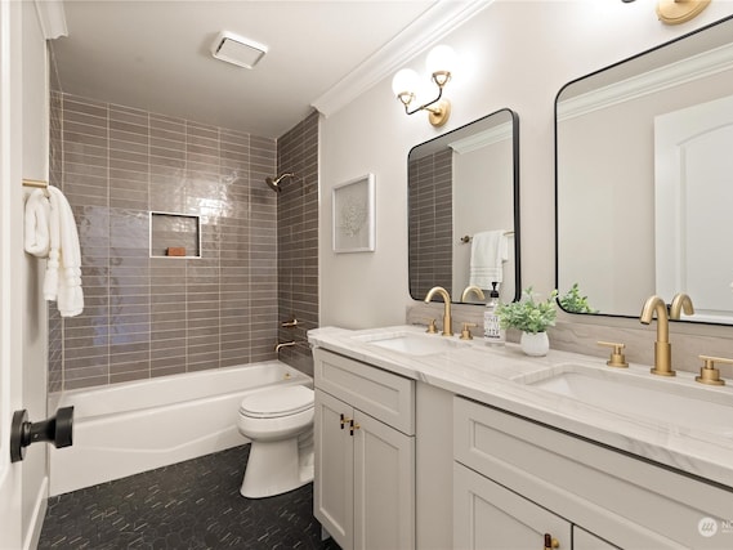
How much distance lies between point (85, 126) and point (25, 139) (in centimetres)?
163

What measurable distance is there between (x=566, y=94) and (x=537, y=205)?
390 mm

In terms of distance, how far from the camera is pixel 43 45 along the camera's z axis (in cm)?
191

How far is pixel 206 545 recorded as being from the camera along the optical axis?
1754 mm

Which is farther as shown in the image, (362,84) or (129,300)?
(129,300)

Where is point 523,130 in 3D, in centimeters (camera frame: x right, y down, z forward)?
(61, -56, 148)

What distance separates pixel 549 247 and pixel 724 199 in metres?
0.51

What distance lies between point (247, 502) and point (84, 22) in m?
2.55

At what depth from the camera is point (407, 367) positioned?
3.88 ft

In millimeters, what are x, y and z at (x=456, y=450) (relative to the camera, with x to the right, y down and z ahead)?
(243, 470, 1028)

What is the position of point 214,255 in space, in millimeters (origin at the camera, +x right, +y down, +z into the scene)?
(-1256, -160, 3264)

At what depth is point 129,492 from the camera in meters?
2.21

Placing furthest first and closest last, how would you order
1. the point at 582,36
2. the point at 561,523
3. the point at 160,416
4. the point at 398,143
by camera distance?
the point at 160,416 → the point at 398,143 → the point at 582,36 → the point at 561,523

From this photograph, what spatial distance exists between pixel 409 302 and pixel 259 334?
186cm

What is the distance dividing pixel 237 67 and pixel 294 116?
0.72 m

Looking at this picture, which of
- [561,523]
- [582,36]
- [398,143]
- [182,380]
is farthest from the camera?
[182,380]

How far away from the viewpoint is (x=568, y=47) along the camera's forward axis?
133cm

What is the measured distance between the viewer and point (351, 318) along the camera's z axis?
2.50m

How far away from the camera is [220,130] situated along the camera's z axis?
3285 millimetres

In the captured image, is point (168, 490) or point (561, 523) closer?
point (561, 523)

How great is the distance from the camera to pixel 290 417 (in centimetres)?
217

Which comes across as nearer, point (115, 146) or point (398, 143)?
point (398, 143)

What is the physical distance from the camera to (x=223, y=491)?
218 centimetres
